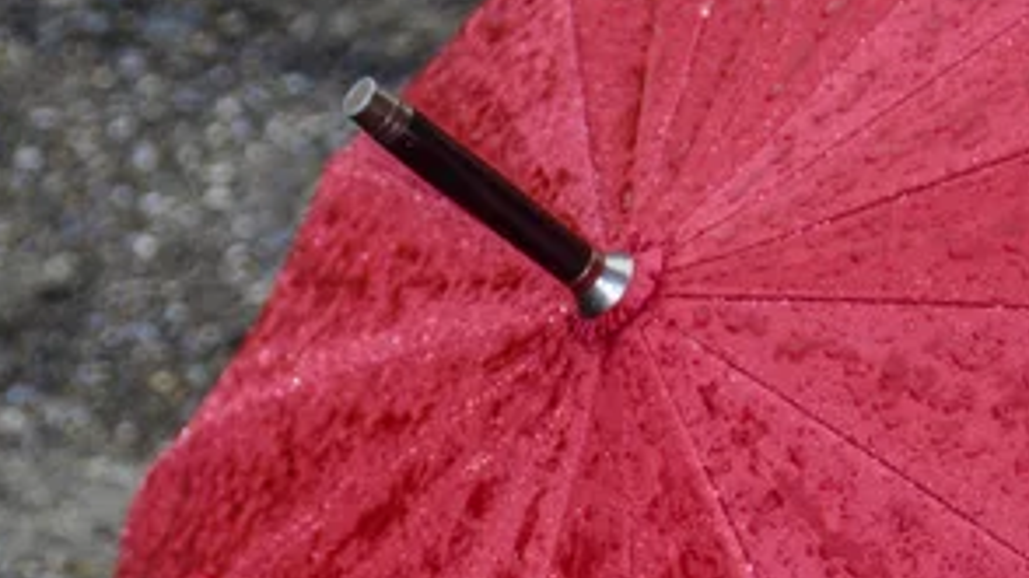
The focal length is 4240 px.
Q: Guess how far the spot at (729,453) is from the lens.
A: 38.4 in
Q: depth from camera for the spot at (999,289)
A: 38.0 in
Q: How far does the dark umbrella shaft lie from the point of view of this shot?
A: 39.3 in
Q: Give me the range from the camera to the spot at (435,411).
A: 41.6 in
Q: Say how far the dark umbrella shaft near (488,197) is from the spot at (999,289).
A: 4.8 in
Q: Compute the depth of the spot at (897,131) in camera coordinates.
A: 40.0 in
